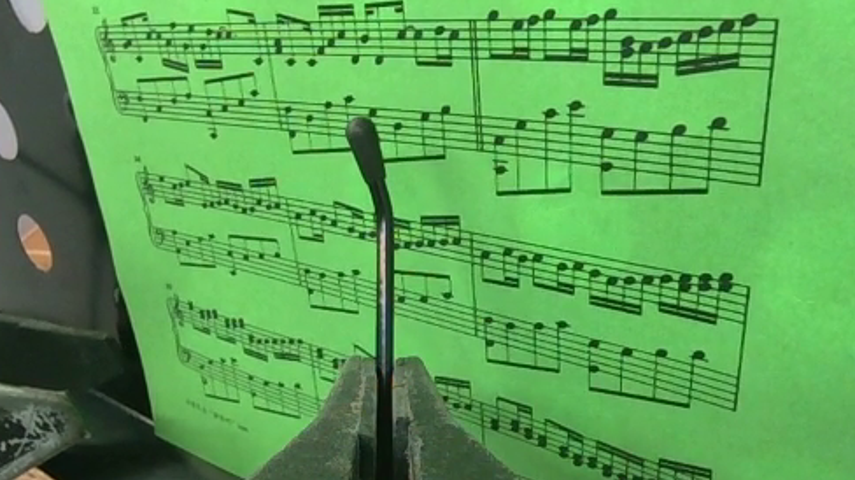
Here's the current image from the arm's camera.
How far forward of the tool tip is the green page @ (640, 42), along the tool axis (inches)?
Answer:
The green page @ (640, 42): 1.3 in.
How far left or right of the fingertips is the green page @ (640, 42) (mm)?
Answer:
It comes to 44 mm right.
